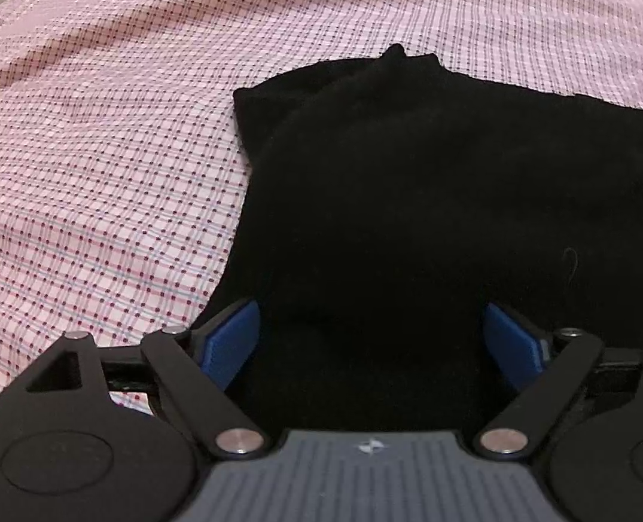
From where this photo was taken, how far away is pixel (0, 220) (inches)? 7.7
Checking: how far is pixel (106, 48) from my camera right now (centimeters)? 30.2
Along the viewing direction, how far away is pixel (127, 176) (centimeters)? 21.7
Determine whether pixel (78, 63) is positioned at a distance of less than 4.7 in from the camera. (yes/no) No.
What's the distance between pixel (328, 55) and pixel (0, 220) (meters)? 0.233
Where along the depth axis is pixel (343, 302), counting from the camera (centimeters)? 15.8
